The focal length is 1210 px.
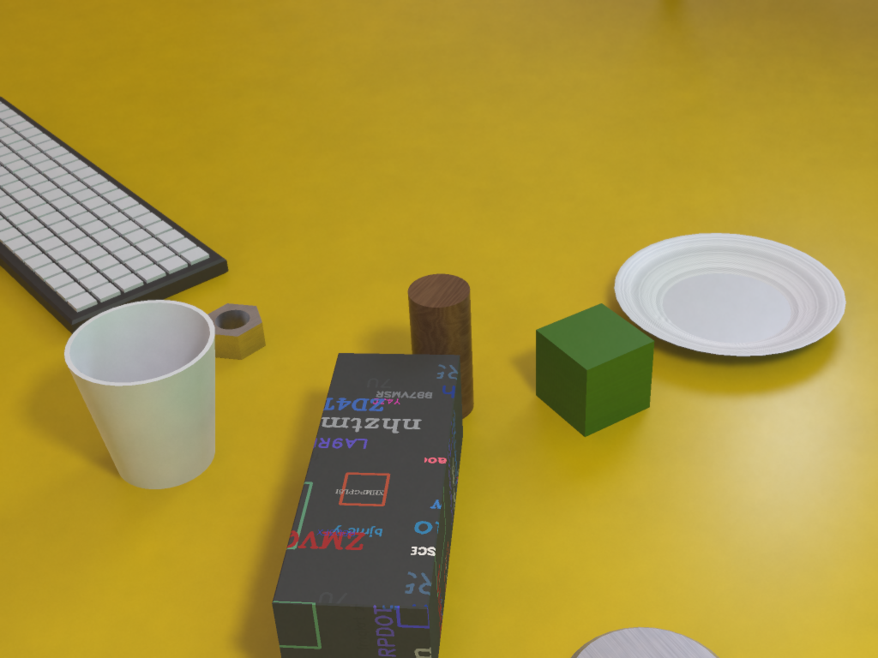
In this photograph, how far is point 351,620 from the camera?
1.886ft

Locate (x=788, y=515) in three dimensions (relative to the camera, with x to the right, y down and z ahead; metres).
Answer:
(0.201, 0.107, 0.696)

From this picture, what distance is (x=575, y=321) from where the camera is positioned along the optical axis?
2.538ft

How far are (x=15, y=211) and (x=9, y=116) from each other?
0.201 m

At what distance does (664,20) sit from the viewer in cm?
134.4

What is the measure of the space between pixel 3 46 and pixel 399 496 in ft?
3.165

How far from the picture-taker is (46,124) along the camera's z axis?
3.891 ft

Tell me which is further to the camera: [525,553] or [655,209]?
[655,209]

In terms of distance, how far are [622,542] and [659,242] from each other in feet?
0.999

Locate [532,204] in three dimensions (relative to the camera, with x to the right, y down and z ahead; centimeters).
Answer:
(7.8, -10.5, 101.2)

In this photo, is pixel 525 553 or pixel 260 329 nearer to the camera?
pixel 525 553

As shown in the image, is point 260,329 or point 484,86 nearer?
point 260,329

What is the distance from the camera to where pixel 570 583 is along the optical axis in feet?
2.165

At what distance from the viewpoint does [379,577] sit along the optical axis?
582mm

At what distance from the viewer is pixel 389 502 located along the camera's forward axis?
2.052 feet

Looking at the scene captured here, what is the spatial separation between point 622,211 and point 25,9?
85.5 centimetres

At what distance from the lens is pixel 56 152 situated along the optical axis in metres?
1.093

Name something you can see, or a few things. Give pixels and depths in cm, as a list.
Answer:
- plate (730,294): 88.0 cm
- box (375,512): 62.0 cm
